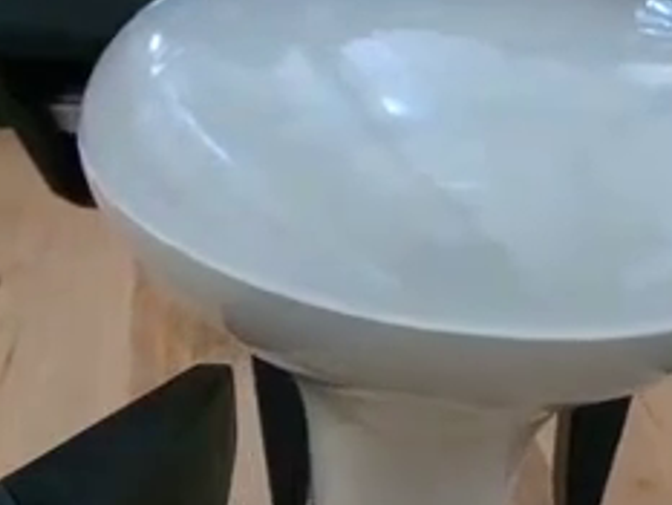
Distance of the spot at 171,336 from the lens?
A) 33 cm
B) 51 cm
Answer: A
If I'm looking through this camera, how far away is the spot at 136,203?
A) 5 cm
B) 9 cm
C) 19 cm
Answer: B
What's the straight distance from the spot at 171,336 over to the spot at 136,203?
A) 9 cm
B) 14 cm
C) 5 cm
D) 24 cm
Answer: D
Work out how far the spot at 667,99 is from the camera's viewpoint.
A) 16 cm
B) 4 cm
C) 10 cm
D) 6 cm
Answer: C
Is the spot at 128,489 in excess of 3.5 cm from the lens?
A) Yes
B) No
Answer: A
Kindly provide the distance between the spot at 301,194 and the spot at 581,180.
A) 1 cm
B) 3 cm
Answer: B
